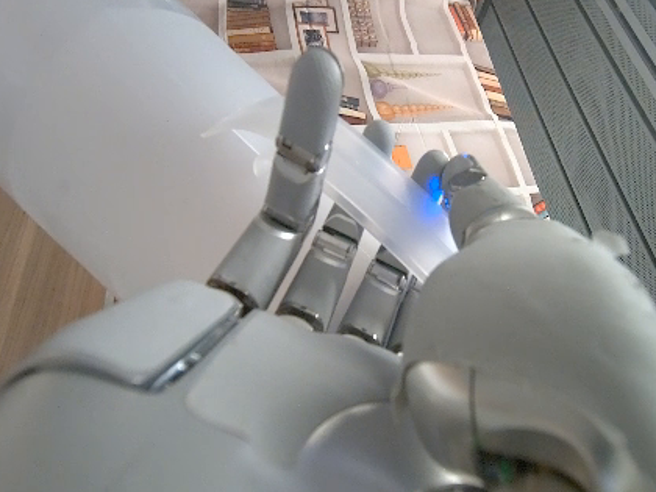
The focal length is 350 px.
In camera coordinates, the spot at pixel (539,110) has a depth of 5.4 feet.
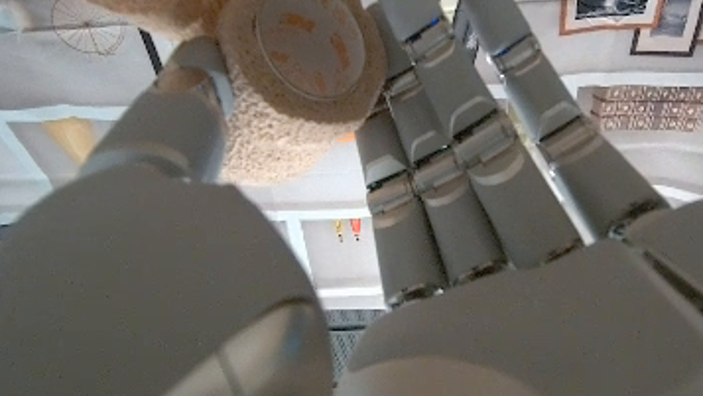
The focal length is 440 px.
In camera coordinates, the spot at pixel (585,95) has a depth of 1.7 feet.
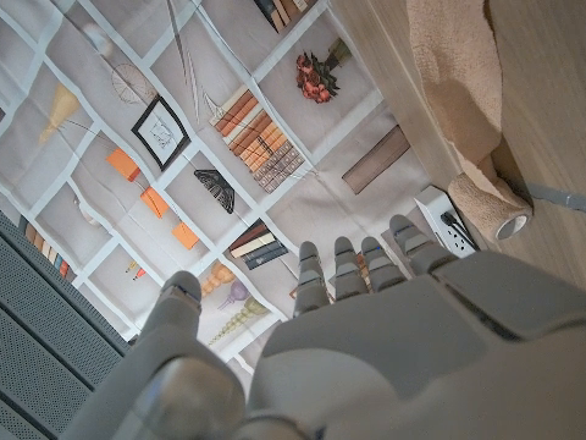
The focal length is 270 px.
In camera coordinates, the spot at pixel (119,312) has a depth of 2.4 feet.
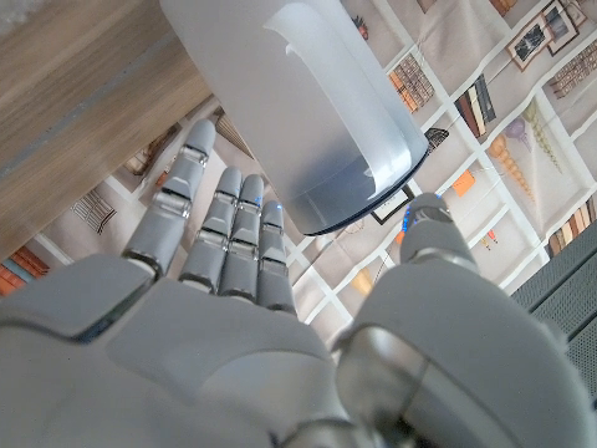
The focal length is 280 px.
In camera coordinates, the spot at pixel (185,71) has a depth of 1.4 feet.
